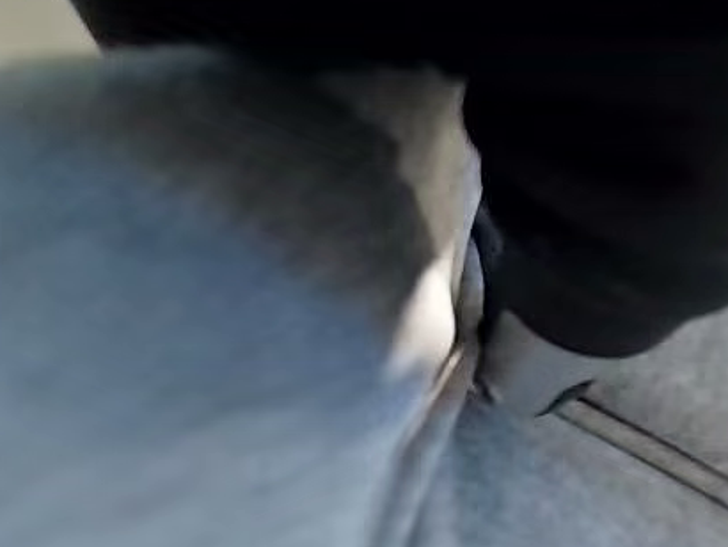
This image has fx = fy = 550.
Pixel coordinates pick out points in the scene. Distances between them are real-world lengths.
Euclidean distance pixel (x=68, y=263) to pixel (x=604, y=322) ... 8.6 centimetres
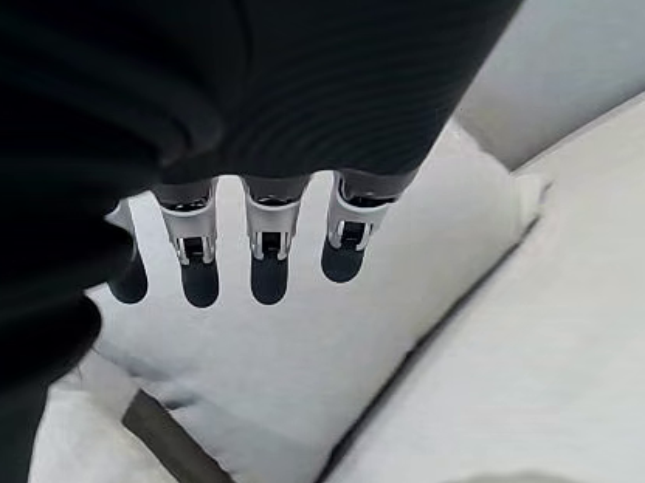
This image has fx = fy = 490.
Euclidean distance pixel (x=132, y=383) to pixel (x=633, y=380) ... 39.4 centimetres
